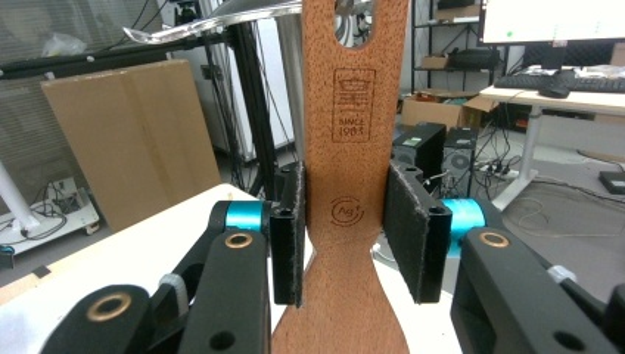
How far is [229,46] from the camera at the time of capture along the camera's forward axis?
1390 mm

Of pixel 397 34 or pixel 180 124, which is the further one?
pixel 180 124

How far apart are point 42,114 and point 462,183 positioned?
2573 millimetres

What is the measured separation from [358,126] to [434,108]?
251.0 cm

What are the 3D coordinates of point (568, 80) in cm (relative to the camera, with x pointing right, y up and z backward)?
(102.1, 38.3, -126.8)

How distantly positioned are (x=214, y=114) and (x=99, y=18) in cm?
92.4

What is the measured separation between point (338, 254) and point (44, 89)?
1.98m

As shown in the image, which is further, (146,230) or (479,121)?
(479,121)

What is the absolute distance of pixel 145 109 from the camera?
1810mm

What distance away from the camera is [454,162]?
1.63 meters

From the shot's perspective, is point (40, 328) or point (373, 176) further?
point (40, 328)

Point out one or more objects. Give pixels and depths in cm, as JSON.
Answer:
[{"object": "spatula", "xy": [354, 148], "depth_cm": 9.2}]

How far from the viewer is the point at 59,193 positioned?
1.99 metres

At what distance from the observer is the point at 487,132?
2445 mm

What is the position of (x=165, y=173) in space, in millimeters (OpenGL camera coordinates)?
(-907, 19, -1981)

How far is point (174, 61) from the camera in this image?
73.85 inches

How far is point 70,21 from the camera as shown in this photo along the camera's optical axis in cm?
198.0

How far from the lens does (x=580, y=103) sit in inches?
43.24
